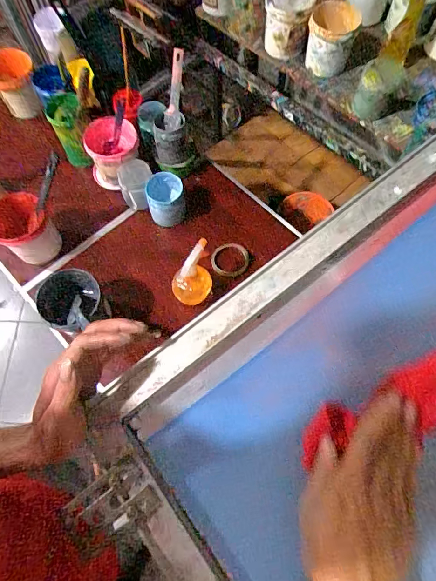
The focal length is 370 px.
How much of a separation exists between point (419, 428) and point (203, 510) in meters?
0.22

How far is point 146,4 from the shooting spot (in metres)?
0.99

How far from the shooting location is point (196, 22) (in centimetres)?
109.8

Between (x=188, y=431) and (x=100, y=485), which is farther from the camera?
(x=188, y=431)

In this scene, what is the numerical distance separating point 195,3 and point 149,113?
0.44 metres

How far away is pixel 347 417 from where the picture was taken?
1.179ft

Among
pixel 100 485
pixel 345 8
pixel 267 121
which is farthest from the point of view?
pixel 267 121

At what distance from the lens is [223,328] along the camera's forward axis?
0.37 m

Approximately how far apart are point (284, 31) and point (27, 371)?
160.7 cm

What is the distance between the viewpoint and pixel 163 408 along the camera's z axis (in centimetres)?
37.8

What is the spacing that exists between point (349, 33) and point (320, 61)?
0.10 m

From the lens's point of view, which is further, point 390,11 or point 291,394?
point 390,11

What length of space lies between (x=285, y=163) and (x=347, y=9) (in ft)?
2.94

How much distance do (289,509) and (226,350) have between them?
0.16m

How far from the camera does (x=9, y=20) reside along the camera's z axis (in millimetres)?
1712

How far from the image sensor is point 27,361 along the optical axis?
1.62 meters

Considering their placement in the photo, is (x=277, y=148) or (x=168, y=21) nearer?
(x=168, y=21)

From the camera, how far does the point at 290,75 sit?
1.06m

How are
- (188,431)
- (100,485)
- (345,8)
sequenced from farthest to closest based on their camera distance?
1. (345,8)
2. (188,431)
3. (100,485)

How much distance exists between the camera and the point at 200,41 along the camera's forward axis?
3.724 ft

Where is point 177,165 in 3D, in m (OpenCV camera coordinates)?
(-0.105, -0.324, 0.943)

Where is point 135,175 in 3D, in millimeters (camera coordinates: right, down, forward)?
(-201, -280, 891)

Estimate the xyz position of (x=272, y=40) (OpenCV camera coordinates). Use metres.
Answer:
(0.148, -0.676, 0.988)
